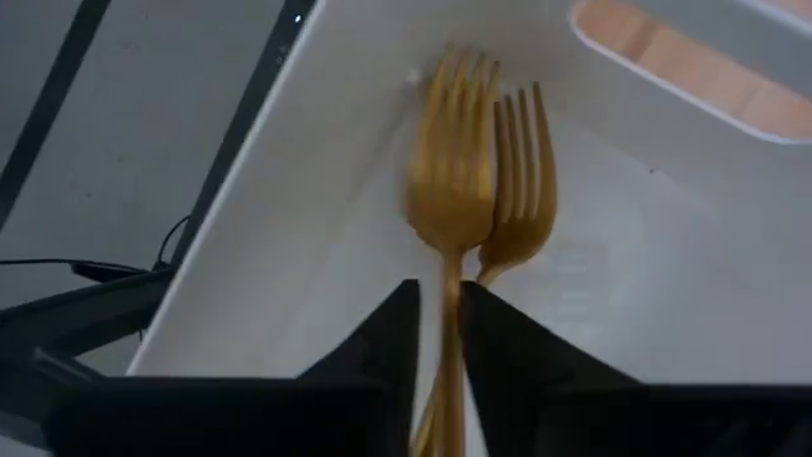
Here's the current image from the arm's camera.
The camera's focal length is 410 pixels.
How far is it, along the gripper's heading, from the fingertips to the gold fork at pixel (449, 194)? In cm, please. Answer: 1.8 cm
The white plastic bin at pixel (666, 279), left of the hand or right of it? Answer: right
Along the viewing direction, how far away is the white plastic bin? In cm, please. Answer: 14.5 cm
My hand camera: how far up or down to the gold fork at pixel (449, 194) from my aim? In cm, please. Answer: up by 2.5 cm
